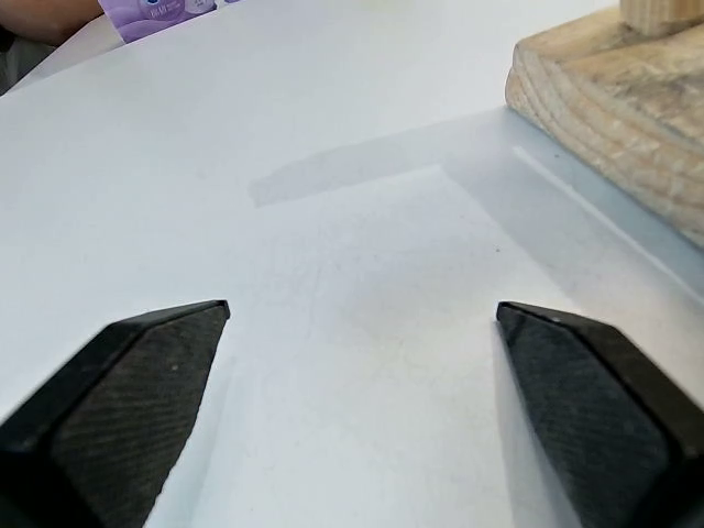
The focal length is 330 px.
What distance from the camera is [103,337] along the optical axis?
0.06 m

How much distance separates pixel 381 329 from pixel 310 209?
0.235ft

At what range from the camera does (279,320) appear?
0.389 feet

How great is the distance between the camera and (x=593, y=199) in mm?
121

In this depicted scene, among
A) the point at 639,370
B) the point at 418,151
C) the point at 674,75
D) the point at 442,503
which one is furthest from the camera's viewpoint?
the point at 418,151

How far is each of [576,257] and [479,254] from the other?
0.099 ft

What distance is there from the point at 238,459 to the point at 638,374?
9.5 cm

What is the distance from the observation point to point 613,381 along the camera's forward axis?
0.06 metres

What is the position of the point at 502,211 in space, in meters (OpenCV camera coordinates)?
(0.055, -0.029, 0.127)

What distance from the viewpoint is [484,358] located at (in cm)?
9.7

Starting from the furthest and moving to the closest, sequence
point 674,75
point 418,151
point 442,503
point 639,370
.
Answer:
1. point 418,151
2. point 674,75
3. point 442,503
4. point 639,370

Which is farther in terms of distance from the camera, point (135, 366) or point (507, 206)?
point (507, 206)

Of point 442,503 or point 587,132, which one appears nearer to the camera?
point 442,503

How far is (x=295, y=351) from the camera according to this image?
110 mm

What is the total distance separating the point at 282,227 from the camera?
0.15 meters

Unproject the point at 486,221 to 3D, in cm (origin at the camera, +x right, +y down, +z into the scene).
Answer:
(4.8, -2.5, 12.6)

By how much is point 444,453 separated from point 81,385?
0.254ft

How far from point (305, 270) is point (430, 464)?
0.08 meters

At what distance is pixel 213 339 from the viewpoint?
3.46 inches

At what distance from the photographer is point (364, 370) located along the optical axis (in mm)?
101

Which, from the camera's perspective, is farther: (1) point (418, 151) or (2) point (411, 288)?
(1) point (418, 151)

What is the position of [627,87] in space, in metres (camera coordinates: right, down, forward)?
(0.088, -0.065, 0.108)
